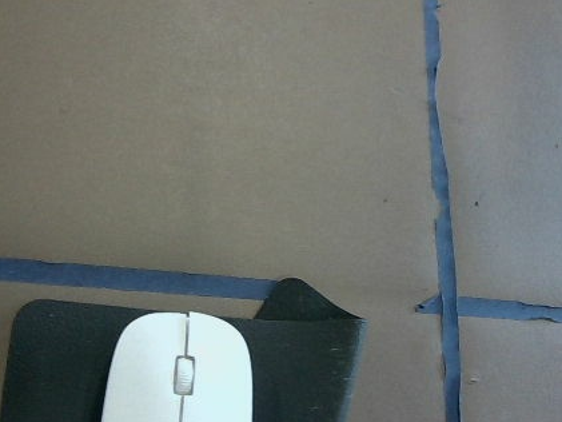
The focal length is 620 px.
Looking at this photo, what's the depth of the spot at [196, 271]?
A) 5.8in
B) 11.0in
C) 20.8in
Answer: B
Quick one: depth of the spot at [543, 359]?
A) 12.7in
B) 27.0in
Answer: A
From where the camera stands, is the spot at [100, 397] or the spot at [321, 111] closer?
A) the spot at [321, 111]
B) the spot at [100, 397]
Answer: B
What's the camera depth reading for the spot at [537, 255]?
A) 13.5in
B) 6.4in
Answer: A
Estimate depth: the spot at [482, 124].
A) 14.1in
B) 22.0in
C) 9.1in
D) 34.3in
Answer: A
